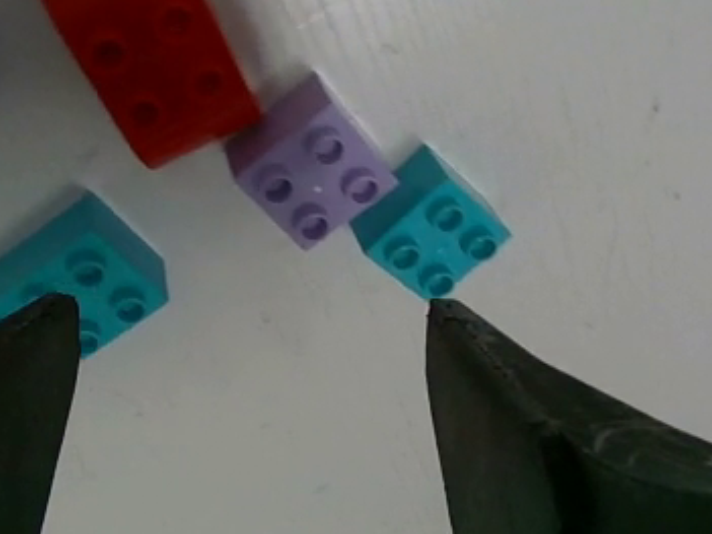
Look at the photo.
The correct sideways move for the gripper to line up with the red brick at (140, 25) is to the left.
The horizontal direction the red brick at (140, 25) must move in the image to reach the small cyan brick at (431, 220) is right.
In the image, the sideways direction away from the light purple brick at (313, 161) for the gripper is left.
